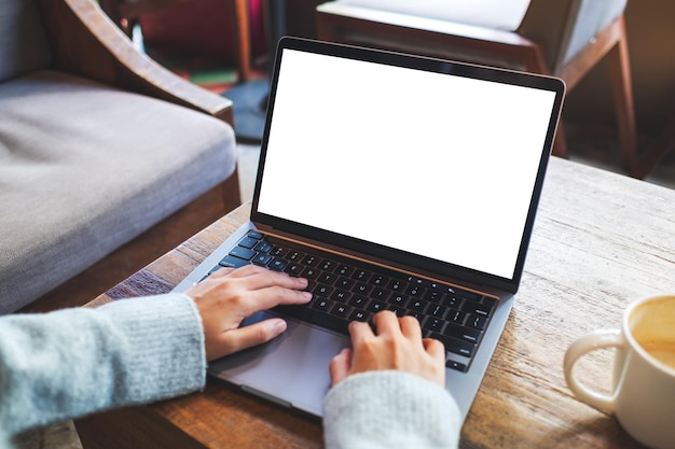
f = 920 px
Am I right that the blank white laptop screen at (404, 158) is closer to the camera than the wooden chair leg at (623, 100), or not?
yes

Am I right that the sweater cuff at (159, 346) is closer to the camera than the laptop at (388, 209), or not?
yes

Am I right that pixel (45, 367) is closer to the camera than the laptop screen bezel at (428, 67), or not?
yes

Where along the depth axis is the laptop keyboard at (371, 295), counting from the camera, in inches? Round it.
Roughly 35 in from the viewpoint.

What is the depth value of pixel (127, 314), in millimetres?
It's about 814 mm away.

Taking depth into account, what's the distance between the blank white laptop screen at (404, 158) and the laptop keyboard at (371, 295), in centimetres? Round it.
I get 15 cm.

